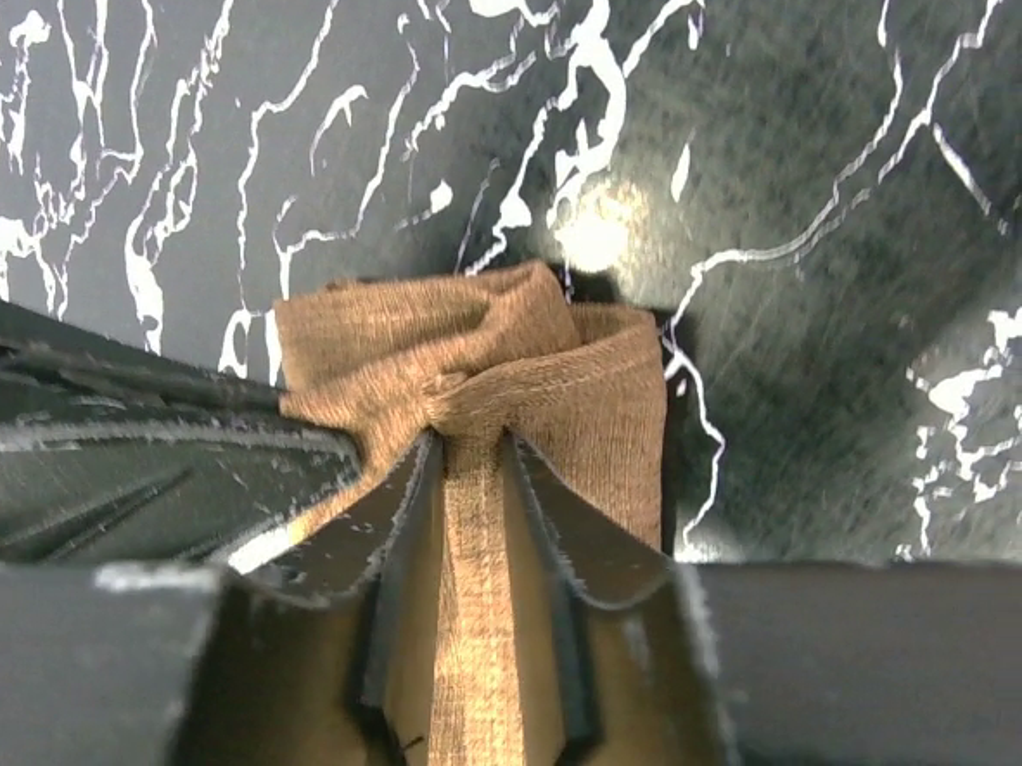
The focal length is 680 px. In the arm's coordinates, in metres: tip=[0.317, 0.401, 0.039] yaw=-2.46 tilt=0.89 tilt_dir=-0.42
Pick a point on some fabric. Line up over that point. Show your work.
Fabric: at (474, 358)
Going straight down, the gripper lands at: (467, 446)
Gap right in the image ~ 0.006 m
Gap up in the image ~ 0.021 m
Image right, in the arm's axes = (cos(yaw), sin(yaw)) = (cos(-2.46), sin(-2.46)) = (-0.777, -0.630)
Image up, in the arm's axes = (-sin(yaw), cos(yaw)) = (0.630, -0.777)
Move = gap right * image right + gap up * image up = 0.006 * (-0.777, -0.630) + 0.021 * (0.630, -0.777) = (0.009, -0.020) m
Goal = tip + move = (0.317, 0.401) + (0.009, -0.020) = (0.326, 0.381) m
Length of the move = sqrt(0.009**2 + (-0.020)**2) = 0.022 m
Lined up to begin with (within 0.02 m)? 0.022 >= 0.02, so no
